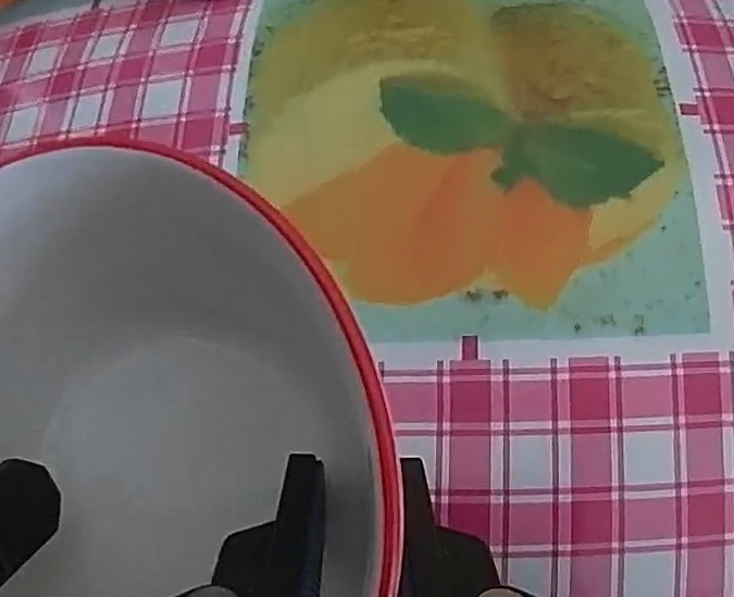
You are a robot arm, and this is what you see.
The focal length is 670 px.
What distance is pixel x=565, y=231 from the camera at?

~14.9 cm

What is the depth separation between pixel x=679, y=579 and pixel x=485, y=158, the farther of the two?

~3.7 cm

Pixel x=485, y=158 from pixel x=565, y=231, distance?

~2.7 cm

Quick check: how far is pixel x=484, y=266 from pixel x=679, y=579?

~8.2 cm

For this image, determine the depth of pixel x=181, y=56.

~18.6 cm

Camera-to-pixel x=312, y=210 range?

~16.2 cm

